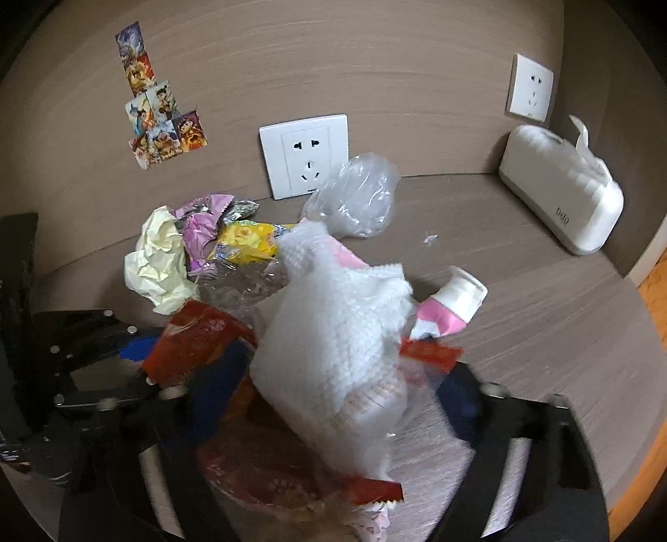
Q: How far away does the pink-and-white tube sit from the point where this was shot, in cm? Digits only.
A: 13.5
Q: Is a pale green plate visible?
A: no
